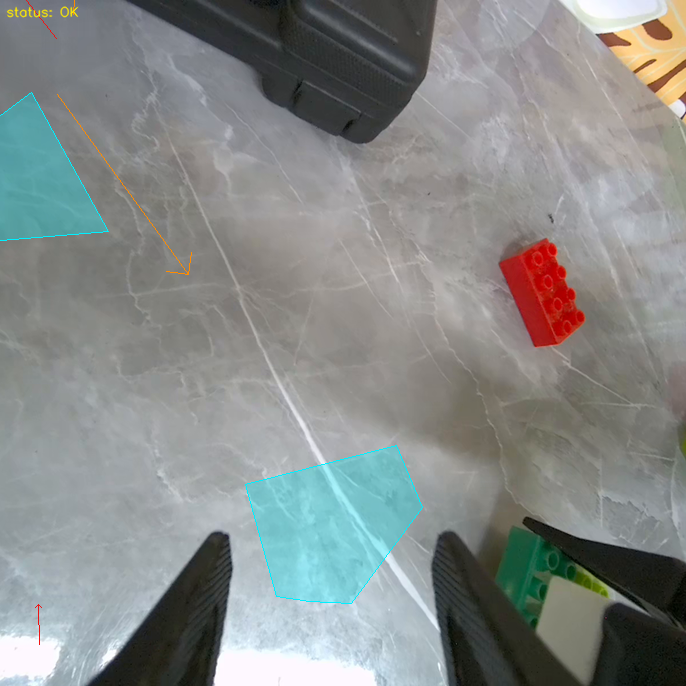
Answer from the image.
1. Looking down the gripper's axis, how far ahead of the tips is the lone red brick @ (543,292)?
about 185 mm
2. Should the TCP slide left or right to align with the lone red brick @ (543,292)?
right
